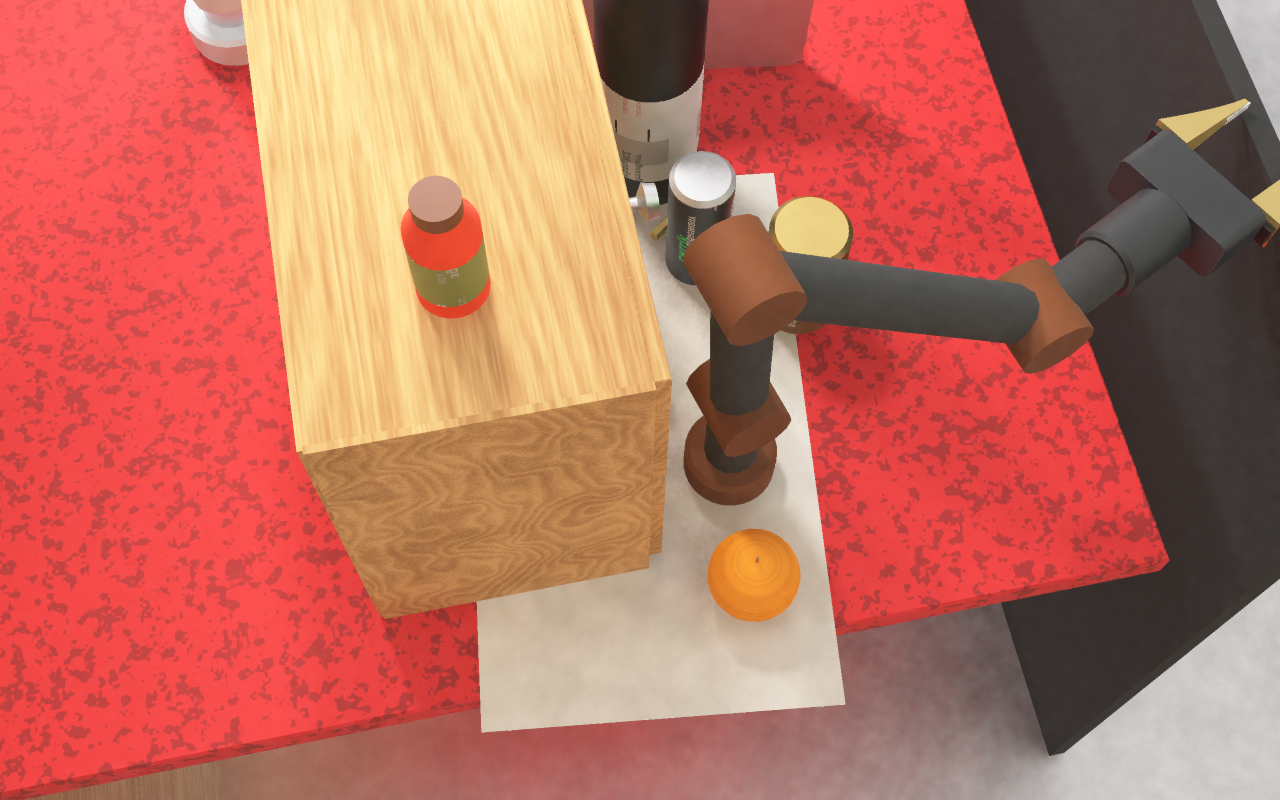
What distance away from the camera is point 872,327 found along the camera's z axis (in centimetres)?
101.9

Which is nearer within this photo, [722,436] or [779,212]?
[722,436]

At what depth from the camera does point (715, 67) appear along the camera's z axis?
1419 millimetres

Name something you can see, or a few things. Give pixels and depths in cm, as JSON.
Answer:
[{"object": "bottle", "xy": [445, 249], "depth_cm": 87.0}]

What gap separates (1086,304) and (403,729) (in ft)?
3.91

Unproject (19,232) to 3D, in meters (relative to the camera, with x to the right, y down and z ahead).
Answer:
(-0.540, -0.146, 1.345)

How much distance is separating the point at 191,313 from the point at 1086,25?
86.3 centimetres

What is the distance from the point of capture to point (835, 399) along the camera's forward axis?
4.216 ft

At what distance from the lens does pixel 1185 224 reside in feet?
3.67

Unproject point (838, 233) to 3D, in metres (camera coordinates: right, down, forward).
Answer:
(0.155, -0.130, 1.209)

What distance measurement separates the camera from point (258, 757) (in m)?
1.97

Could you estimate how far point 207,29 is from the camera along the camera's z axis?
1394mm

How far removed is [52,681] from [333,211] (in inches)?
18.58

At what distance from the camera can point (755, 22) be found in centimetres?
135.0

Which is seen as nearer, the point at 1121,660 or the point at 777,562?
the point at 777,562

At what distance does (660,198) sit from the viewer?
4.432 ft

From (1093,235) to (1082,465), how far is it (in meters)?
0.23

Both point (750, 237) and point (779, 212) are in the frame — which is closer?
point (750, 237)
